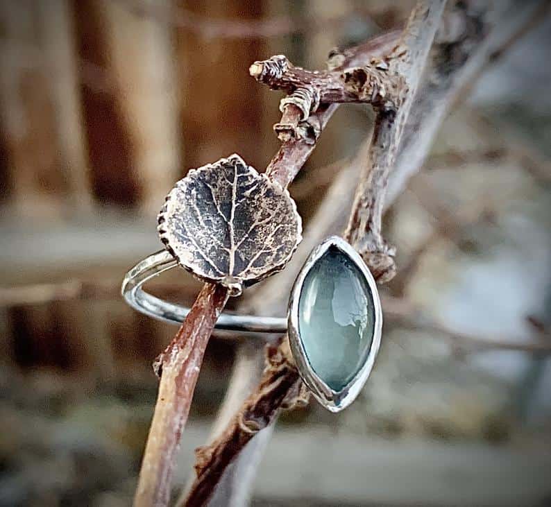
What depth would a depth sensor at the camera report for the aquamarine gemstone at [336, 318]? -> 9.9 cm.
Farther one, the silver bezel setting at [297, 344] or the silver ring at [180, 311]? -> The silver ring.
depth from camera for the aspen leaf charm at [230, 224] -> 9.2 cm.
